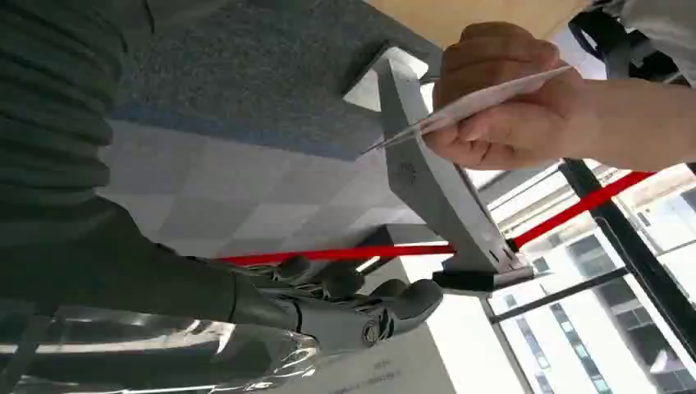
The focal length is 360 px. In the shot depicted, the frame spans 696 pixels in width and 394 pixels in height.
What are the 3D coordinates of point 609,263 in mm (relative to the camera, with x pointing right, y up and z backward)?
(2273, -560, -3064)

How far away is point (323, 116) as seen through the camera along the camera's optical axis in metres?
1.747

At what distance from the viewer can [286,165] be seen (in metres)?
2.008

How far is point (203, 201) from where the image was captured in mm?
2040

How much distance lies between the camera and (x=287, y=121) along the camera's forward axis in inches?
66.63

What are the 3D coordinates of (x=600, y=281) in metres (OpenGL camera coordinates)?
(2.188, -0.716, -3.055)

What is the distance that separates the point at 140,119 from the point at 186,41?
412 mm

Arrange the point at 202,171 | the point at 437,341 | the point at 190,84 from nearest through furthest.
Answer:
the point at 190,84, the point at 202,171, the point at 437,341

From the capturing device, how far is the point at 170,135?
151.5 cm

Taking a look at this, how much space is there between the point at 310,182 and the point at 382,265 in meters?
1.548

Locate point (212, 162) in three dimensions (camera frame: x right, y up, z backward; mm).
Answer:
(-675, 183, -1767)

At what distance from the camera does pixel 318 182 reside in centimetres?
229.9

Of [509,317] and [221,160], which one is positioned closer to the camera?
[221,160]

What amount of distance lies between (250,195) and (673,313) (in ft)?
10.075

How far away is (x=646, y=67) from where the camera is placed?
945 mm

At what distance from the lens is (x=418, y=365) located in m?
2.941

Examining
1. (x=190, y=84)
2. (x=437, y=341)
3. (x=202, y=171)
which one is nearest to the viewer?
(x=190, y=84)

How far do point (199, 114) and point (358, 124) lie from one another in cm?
79.5

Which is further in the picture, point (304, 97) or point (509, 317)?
point (509, 317)

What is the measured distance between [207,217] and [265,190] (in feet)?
1.336

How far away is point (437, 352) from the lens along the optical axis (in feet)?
9.337

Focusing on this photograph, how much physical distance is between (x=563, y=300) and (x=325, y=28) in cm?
327.4
